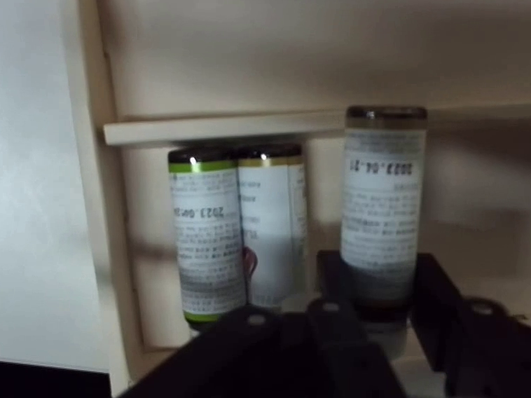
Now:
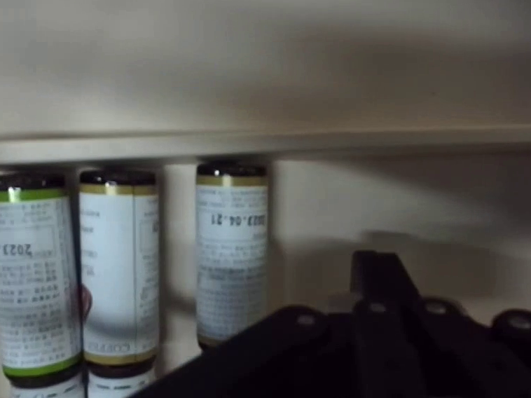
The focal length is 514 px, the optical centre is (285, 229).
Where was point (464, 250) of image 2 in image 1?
out of view
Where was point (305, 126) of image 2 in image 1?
[432, 101]
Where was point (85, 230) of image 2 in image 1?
[246, 199]
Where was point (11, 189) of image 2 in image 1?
[193, 161]
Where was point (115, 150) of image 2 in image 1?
[277, 126]
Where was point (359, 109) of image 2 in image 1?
[484, 83]
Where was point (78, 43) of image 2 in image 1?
[234, 31]
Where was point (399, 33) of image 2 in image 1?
[525, 9]
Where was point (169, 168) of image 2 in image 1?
[311, 142]
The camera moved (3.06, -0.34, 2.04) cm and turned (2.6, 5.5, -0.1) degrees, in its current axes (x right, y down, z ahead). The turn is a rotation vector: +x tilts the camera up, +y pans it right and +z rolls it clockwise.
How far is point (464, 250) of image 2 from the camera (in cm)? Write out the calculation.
Same point in image 1: out of view, so can't triangulate
Estimated depth ≈ 20.6 cm
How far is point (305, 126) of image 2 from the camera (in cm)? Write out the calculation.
Same point in image 1: (432, 101)
Lens distortion: small
With the camera's turn undone = (432, 101) rotated by (-2.6, -5.5, 0.1) degrees = (379, 128)
Shift in x = 379 − 305 = 74 px
Pixels from centre = 379 − 285 = 94 px
Depth = (focal length × move right − pixels from centre × move ahead) / shift = (514 × 3.06 − 94 × 2.04) / 74 = (1572.84 − 191.76) / 74 = 1381.08 / 74 = 18.7 cm
